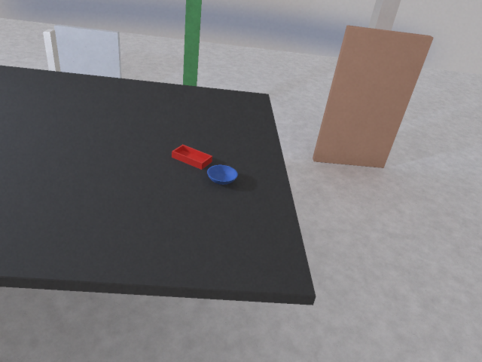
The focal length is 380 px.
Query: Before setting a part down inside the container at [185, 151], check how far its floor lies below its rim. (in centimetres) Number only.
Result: 1.7
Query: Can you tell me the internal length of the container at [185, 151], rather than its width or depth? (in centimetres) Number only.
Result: 9.9
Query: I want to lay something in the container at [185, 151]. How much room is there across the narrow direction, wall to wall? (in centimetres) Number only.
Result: 4.7
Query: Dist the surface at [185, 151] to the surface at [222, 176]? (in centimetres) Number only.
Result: 16.4
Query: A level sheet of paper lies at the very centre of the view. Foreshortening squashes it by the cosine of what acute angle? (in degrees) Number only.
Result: 57
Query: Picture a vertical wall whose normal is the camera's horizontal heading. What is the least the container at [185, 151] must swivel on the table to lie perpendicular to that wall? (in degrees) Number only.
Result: 66
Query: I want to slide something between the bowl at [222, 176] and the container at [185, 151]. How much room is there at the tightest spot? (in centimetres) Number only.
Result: 3.3
